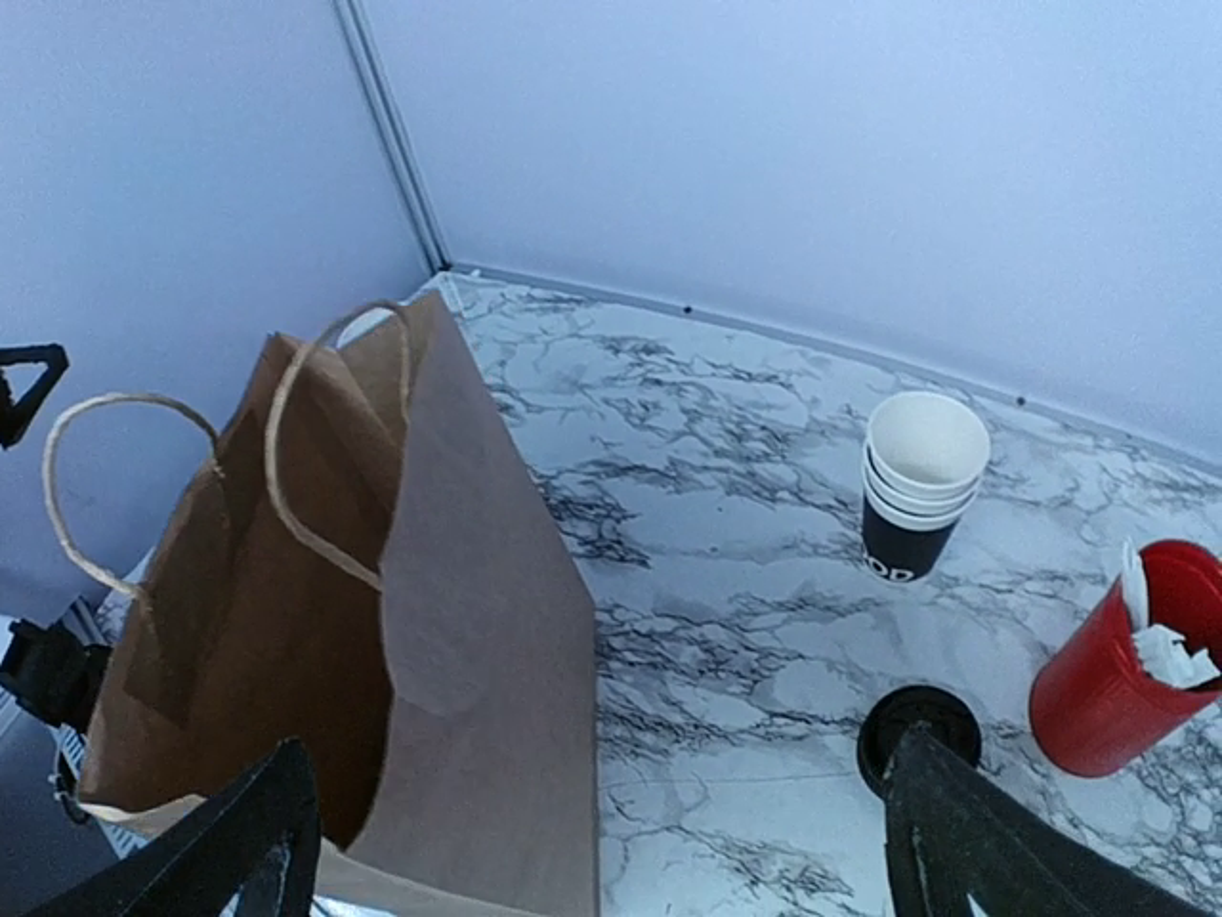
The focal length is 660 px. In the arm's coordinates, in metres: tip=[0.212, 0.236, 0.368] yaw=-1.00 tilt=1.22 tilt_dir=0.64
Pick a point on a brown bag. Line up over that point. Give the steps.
Brown bag: at (434, 696)
Where the gripper would land: (704, 914)
Error right in the picture ≈ -0.067 m
Error up in the picture ≈ 0.053 m
Picture right, in the arm's axes = (cos(yaw), sin(yaw)) = (cos(-1.00), sin(-1.00)) = (0.540, -0.841)
Picture up, in the arm's axes = (-sin(yaw), cos(yaw)) = (0.841, 0.540)
Move = error right * picture right + error up * picture up = -0.067 * (0.540, -0.841) + 0.053 * (0.841, 0.540) = (0.008, 0.085) m
New position = tip + move = (0.212, 0.236) + (0.008, 0.085) = (0.220, 0.321) m
Distance to move = sqrt(0.008^2 + 0.085^2) = 0.085 m
Lined up already (within 0.02 m)? 0.085 >= 0.02, so no
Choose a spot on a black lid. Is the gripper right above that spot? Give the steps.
Black lid: at (919, 705)
Where the gripper would land: (704, 914)
Error right in the picture ≈ 0.161 m
Error up in the picture ≈ 0.118 m
Picture right, in the arm's axes = (cos(yaw), sin(yaw)) = (cos(-1.00), sin(-1.00)) = (0.540, -0.841)
Picture up, in the arm's axes = (-sin(yaw), cos(yaw)) = (0.841, 0.540)
Move = error right * picture right + error up * picture up = 0.161 * (0.540, -0.841) + 0.118 * (0.841, 0.540) = (0.186, -0.072) m
New position = tip + move = (0.212, 0.236) + (0.186, -0.072) = (0.398, 0.164) m
Distance to move = sqrt(0.186^2 + (-0.072)^2) = 0.199 m
Lined up (within 0.02 m)? 0.199 >= 0.02, so no
